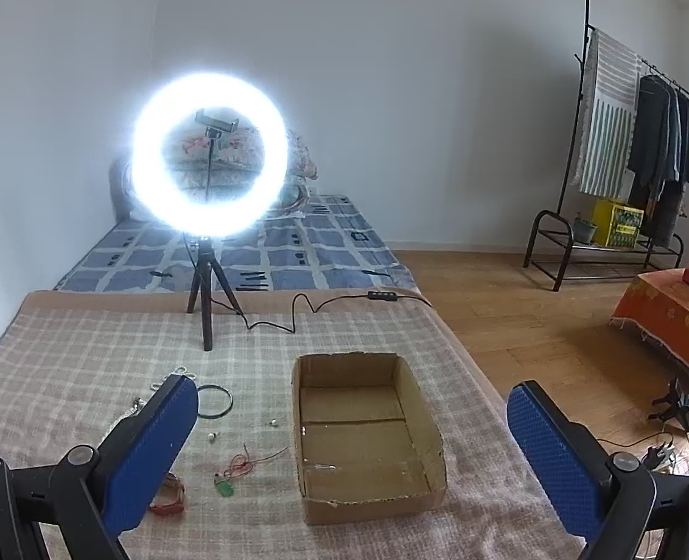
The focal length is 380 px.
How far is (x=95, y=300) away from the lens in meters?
0.727

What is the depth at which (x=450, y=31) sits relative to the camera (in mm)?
1621

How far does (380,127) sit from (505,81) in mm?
819

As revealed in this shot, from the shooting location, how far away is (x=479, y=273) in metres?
1.948

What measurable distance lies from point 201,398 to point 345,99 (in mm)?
1617

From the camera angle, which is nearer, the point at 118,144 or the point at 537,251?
the point at 118,144

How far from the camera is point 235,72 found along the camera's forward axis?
5.088ft

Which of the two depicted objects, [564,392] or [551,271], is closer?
[564,392]

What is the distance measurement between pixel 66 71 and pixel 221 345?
88.2cm

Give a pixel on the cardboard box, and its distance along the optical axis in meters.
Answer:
(307, 503), 0.342 meters

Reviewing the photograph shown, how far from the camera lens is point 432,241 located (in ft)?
7.081

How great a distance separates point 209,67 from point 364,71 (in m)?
0.768

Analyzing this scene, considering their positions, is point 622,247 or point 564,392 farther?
point 622,247

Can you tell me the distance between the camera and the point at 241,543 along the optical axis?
332 millimetres

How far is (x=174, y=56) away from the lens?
144.0 cm

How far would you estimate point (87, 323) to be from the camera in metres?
0.649

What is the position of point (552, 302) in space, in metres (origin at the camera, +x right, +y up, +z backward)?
(1.053, -0.121, -1.686)

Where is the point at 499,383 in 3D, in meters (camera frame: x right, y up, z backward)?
(0.506, -0.343, -1.124)
